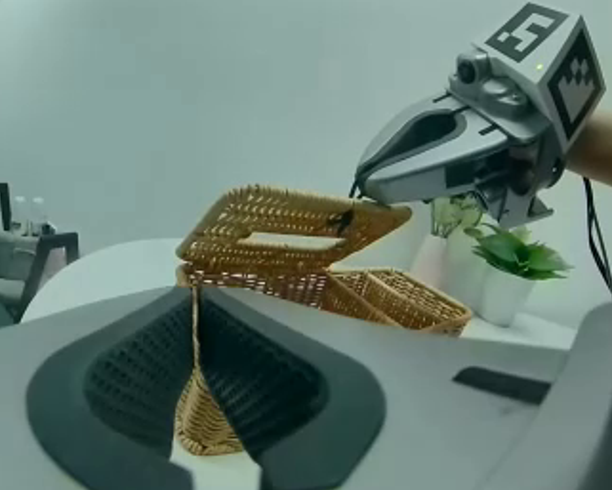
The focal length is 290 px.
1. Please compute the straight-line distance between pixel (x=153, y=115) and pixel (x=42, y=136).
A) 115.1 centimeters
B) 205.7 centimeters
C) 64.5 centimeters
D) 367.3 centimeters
C)
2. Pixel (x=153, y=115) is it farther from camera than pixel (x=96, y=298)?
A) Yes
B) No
A)
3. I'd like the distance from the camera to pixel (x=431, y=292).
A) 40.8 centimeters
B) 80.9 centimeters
A)
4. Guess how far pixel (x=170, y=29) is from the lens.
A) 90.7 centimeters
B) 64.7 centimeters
B)
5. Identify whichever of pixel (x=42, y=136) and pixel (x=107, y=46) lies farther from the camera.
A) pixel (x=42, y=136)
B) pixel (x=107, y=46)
A)
